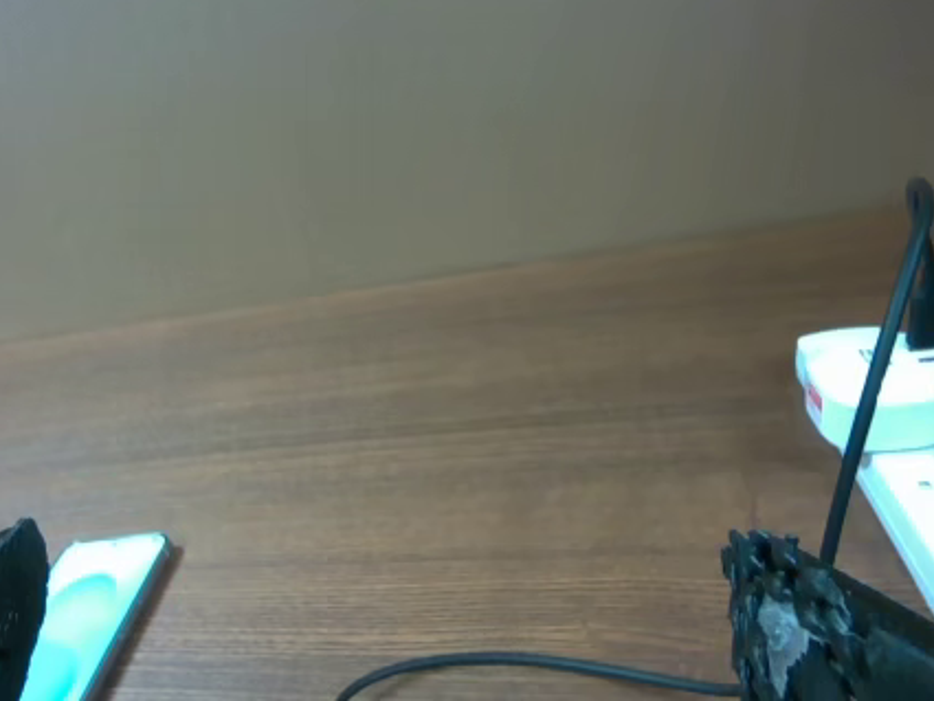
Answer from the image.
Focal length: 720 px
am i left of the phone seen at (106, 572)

no

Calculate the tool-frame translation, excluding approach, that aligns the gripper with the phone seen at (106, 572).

left 0.153 metres / down 0.217 metres

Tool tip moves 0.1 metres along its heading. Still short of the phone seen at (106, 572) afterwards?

yes

